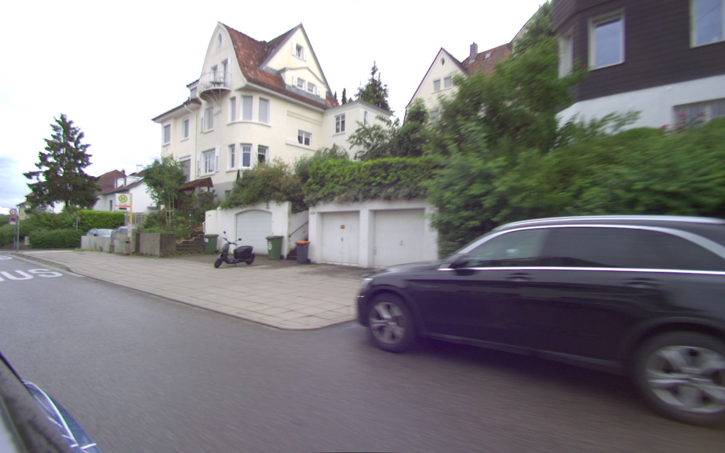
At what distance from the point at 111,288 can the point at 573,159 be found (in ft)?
37.5

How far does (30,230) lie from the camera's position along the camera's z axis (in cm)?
3655

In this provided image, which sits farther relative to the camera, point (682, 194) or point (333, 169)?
point (333, 169)

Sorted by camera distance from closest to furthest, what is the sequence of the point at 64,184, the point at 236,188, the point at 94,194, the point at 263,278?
1. the point at 263,278
2. the point at 236,188
3. the point at 64,184
4. the point at 94,194

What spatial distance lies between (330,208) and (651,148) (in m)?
10.8

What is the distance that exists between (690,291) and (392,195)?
10383 millimetres

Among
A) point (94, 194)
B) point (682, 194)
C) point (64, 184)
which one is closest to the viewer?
point (682, 194)

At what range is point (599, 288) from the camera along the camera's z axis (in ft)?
10.9

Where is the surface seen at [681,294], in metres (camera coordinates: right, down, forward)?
(2.52, 0.52, 2.93)

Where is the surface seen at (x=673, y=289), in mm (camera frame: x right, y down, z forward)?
(2453, 484, 2914)

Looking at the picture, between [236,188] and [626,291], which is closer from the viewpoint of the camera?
[626,291]

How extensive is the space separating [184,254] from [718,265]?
20.9m

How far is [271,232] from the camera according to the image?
1822 centimetres

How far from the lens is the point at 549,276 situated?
3.51 metres

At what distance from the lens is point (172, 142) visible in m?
30.6

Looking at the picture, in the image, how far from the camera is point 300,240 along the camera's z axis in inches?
702

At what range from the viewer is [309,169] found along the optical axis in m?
18.2

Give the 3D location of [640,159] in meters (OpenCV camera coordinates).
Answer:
(4.79, -1.08, 6.36)

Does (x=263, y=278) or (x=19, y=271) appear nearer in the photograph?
(x=263, y=278)

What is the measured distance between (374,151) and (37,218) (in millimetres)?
36178

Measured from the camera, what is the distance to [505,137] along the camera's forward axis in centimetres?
985

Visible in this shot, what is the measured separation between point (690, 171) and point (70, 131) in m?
53.3

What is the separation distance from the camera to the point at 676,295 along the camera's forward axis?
2940 mm
